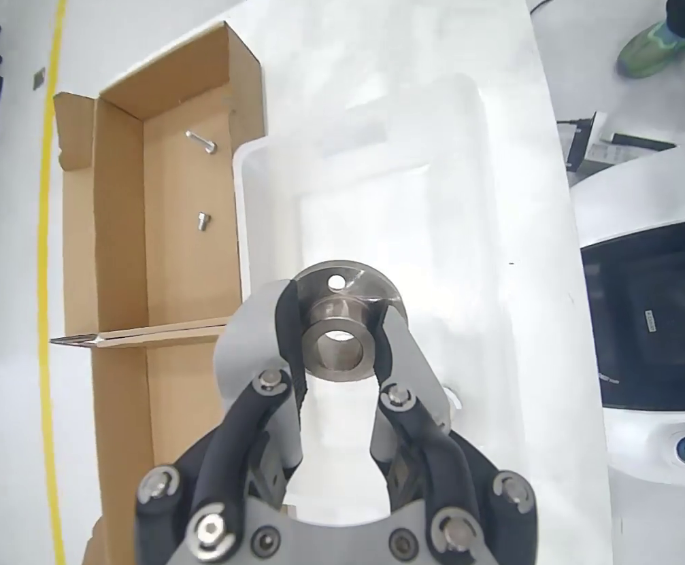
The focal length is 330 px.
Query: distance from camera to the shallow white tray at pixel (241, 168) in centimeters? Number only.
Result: 28.1
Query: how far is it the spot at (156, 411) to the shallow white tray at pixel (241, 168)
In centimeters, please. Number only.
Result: 34.0
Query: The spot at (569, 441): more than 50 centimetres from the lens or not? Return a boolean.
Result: False
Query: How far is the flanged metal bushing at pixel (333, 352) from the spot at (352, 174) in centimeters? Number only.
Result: 25.9
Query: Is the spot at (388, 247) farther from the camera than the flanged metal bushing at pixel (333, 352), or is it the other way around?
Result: spot at (388, 247)
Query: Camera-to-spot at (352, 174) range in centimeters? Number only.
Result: 35.2
